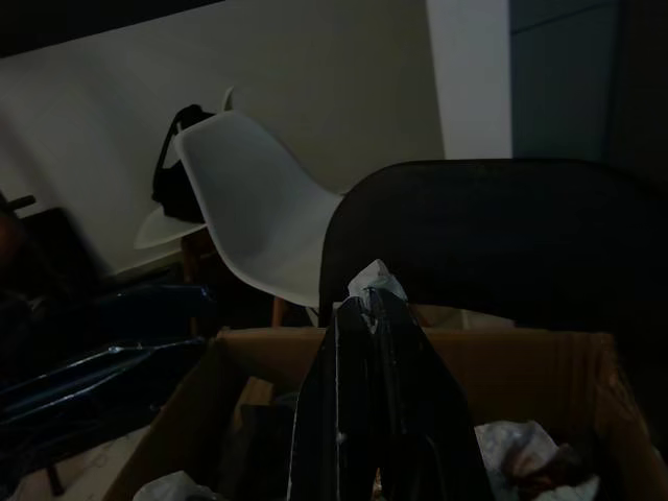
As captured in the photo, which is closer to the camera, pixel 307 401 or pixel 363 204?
pixel 307 401

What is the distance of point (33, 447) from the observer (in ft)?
0.432

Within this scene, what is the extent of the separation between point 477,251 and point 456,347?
4.08 inches

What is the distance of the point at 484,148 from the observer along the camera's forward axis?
493mm

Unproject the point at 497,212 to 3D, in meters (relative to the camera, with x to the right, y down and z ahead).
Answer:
(0.168, -0.034, 0.443)

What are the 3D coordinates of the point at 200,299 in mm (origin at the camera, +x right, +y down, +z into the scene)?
(-59, 24, 186)

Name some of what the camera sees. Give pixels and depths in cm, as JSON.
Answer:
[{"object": "small white paper scrap", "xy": [375, 281], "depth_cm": 11.3}]

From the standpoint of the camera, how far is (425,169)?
0.491m

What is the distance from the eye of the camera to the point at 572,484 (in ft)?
1.042

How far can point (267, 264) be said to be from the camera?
96.8 centimetres

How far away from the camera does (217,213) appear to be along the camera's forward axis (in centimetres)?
95.1

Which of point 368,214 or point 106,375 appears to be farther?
point 368,214

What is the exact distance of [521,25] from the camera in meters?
0.402

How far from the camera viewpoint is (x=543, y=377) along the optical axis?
421 millimetres

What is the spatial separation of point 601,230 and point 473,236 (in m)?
0.117

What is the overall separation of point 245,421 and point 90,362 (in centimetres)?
28.9

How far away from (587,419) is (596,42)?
0.374 m

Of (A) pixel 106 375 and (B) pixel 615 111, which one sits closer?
(A) pixel 106 375
